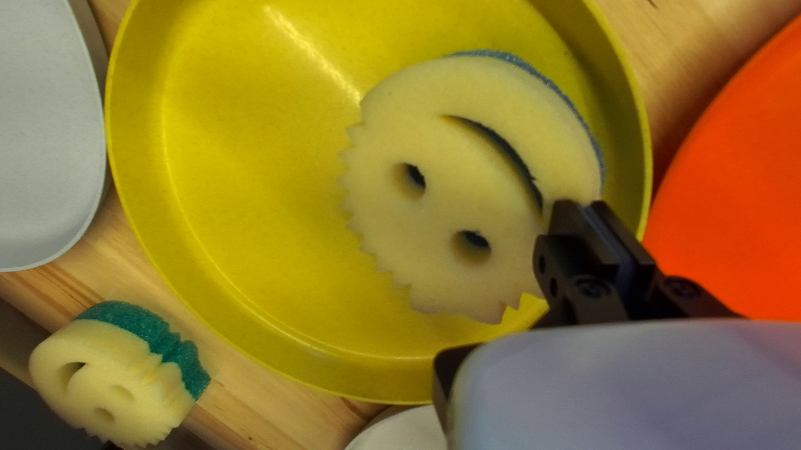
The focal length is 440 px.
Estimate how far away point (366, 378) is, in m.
0.27
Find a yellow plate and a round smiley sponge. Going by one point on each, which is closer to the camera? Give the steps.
Yellow plate: pixel (243, 75), depth: about 20.8 cm
Round smiley sponge: pixel (118, 374), depth: about 27.6 cm
Compare the depths: 20.8 < 27.6
Closer to the camera: yellow plate
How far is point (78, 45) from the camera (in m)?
0.22
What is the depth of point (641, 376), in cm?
6.9
